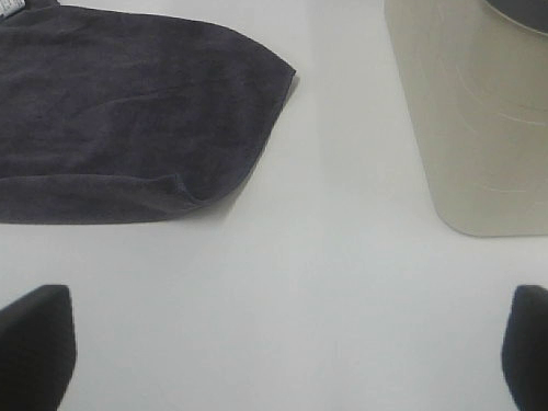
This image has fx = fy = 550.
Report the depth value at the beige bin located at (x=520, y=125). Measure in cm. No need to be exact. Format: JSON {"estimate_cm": 31}
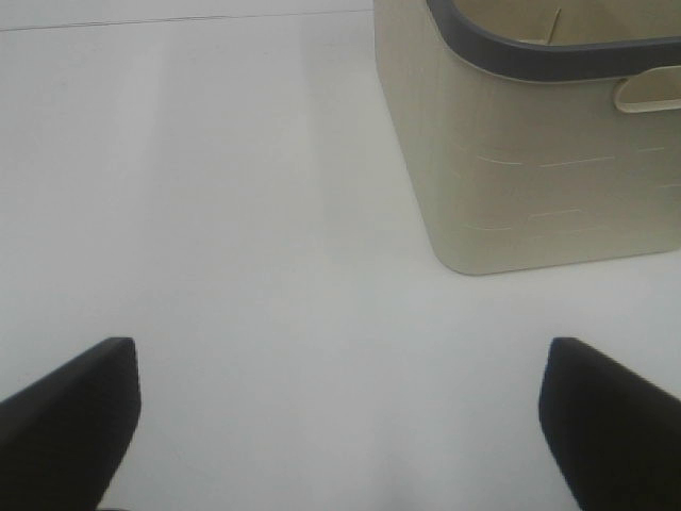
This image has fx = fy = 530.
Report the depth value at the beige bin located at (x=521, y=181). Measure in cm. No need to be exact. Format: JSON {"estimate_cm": 33}
